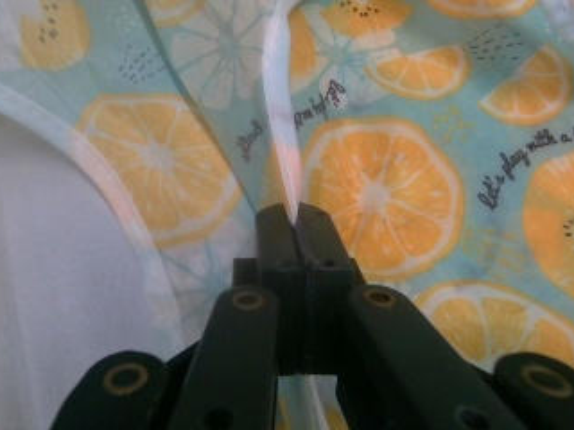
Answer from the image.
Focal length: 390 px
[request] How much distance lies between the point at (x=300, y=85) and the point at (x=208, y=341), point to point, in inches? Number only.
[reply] 3.8
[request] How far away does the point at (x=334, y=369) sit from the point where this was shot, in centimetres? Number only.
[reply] 8.3
